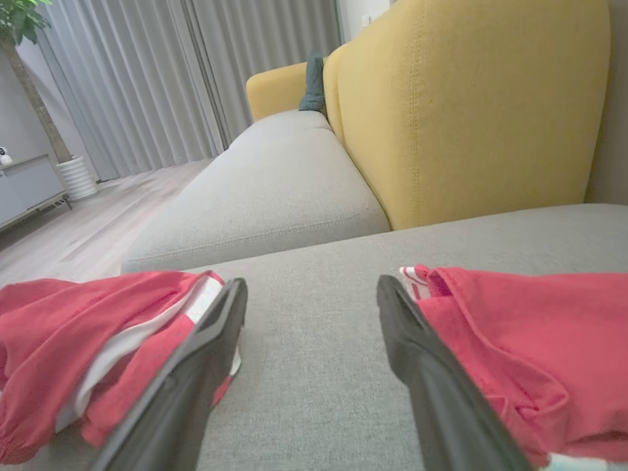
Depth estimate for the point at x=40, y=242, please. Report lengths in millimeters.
2092mm

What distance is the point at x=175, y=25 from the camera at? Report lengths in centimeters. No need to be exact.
324cm

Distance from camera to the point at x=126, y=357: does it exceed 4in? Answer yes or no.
yes

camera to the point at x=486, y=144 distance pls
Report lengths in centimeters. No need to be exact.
49cm

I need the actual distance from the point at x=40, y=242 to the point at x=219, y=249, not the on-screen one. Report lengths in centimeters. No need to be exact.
222cm

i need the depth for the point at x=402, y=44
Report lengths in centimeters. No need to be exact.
48cm

